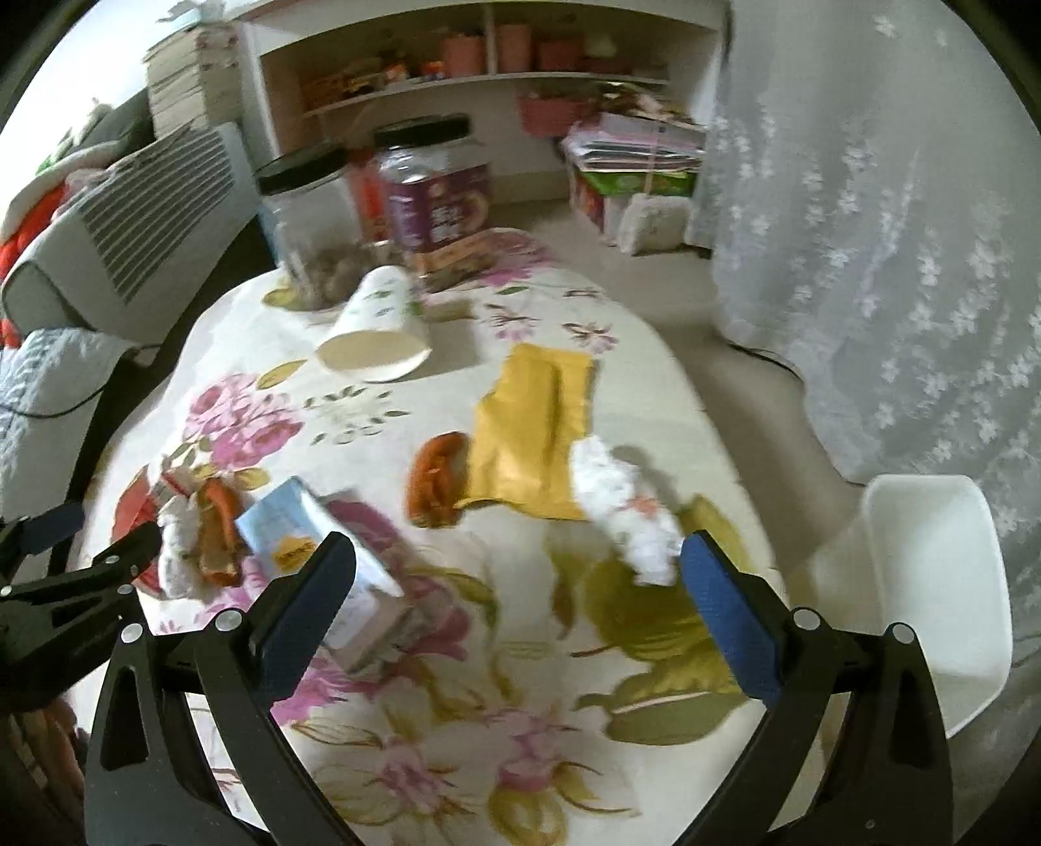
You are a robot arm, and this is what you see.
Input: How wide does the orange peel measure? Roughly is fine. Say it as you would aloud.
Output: three centimetres
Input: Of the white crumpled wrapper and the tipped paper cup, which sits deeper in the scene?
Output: the tipped paper cup
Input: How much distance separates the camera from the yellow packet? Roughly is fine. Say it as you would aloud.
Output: twenty-five centimetres
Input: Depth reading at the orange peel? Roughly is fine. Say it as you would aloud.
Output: twenty-two centimetres
